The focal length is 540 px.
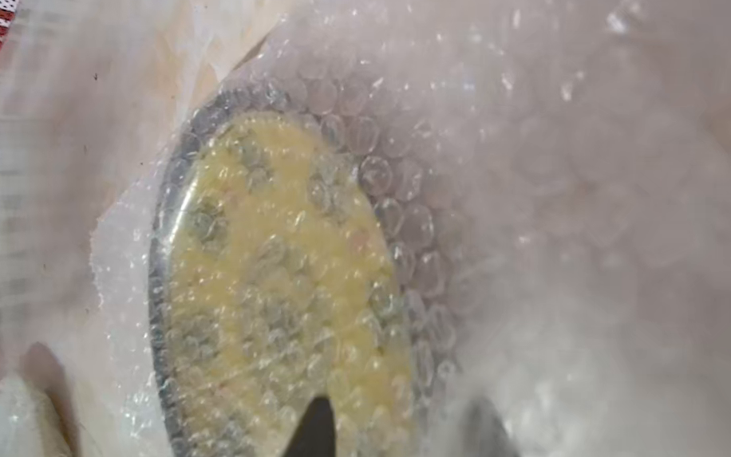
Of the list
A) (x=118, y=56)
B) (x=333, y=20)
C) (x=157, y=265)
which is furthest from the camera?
(x=118, y=56)

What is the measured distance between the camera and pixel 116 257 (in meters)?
0.299

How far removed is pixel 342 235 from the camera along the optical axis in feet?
0.556

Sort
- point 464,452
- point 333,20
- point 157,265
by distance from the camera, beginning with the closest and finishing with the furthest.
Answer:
point 464,452, point 333,20, point 157,265

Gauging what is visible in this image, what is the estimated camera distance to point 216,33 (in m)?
0.222

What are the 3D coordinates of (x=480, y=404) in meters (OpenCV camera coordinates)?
(0.028, 0.037, 0.134)

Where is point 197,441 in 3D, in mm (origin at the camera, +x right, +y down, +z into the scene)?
(-71, 82, 248)

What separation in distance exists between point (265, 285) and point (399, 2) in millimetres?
108

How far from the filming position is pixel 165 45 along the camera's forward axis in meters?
0.257

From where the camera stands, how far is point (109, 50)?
0.310 meters

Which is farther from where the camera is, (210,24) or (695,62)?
(210,24)

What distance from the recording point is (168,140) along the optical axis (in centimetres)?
25.7

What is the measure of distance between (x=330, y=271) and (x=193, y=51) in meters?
0.127

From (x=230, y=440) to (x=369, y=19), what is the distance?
16.3cm

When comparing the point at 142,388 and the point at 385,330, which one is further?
the point at 142,388

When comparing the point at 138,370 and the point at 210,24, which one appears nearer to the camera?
the point at 210,24

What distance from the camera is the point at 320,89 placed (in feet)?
0.566

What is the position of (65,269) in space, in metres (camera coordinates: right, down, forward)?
(-0.205, 0.023, 0.383)

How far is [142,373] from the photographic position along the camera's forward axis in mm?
286

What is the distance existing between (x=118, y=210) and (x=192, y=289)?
0.084 meters

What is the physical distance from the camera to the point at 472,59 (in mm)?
125

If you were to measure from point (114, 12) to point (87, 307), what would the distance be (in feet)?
0.558
